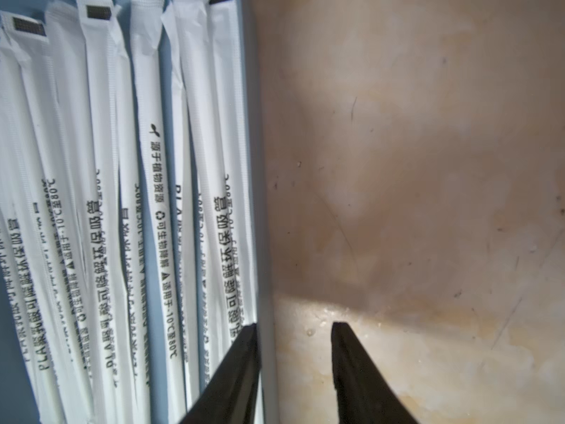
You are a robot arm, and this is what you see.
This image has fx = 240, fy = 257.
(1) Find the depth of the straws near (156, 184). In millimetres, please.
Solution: Its depth is about 118 millimetres.
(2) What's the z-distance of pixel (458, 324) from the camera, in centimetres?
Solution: Roughly 11.1 centimetres.
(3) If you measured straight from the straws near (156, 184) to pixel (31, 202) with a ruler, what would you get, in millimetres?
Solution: It comes to 70 millimetres.
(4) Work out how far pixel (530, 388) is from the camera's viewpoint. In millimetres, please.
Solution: 109 millimetres from the camera.
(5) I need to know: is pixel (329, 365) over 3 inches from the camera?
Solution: yes
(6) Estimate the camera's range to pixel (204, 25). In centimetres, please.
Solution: The camera is 10.1 centimetres from pixel (204, 25).
